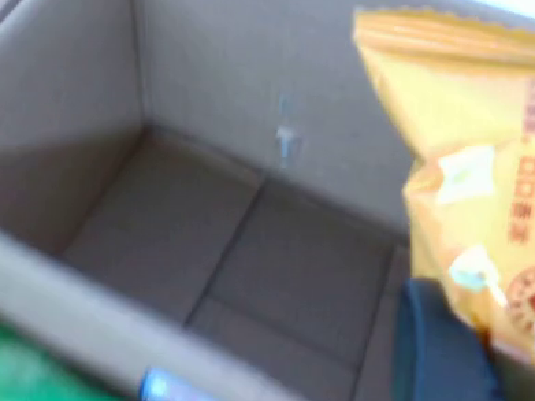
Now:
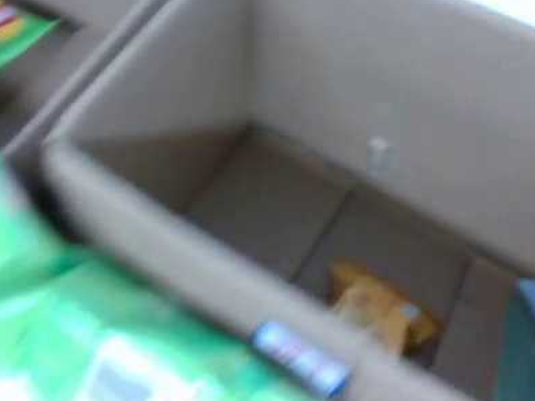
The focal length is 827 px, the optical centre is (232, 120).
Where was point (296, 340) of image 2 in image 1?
[187, 389]
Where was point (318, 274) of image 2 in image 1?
[230, 284]
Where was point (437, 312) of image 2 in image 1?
[362, 313]
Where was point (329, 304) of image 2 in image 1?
[244, 317]
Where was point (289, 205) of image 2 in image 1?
[194, 211]
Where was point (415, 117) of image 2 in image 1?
[320, 102]
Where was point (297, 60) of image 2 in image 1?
[187, 49]
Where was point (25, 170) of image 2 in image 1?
out of view
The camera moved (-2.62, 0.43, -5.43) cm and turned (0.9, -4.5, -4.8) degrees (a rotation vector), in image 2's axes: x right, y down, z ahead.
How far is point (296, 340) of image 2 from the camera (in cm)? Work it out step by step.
Match in image 1: (187, 389)
Lens distortion: small
With the camera's turn undone = (187, 389) rotated by (-0.9, 4.5, 4.8) degrees = (229, 401)
Shift in x = 229 - 296 = -67 px
Pixels from centre = 229 - 232 = -3 px
Depth = (focal length * move right - pixels from centre * move ahead) / shift = (827 * (-2.62) - (-3) * (-5.43)) / (-67) = (-2166.74 - 16.29) / (-67) = -2183.03 / (-67) = 32.6 cm
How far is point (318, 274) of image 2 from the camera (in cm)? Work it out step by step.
Match in image 1: (230, 284)
Lens distortion: small
With the camera's turn undone = (230, 284) rotated by (-0.9, 4.5, 4.8) degrees = (281, 300)
Shift in x = 281 - 318 = -37 px
Pixels from centre = 281 - 232 = 49 px
Depth = (focal length * move right - pixels from centre * move ahead) / shift = (827 * (-2.62) - 49 * (-5.43)) / (-37) = (-2166.74 - (-266.07)) / (-37) = -1900.67 / (-37) = 51.4 cm
